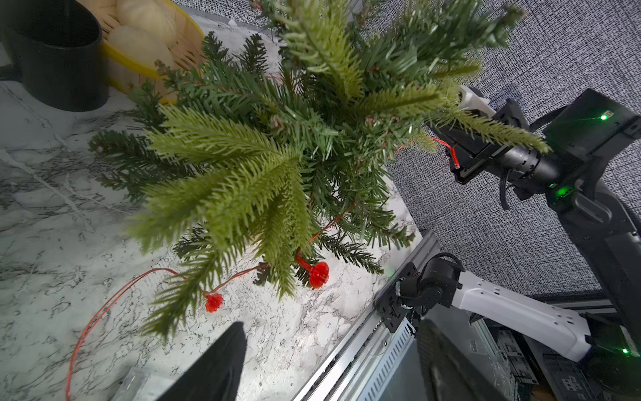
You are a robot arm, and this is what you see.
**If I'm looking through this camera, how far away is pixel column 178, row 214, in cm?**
8.7 cm

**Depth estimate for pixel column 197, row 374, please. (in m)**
0.064 m

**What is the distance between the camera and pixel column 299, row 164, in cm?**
18.8 cm

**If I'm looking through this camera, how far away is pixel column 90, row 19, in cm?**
26.1 cm

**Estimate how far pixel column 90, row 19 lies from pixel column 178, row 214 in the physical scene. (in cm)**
34.5 cm

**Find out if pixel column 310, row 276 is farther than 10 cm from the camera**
yes

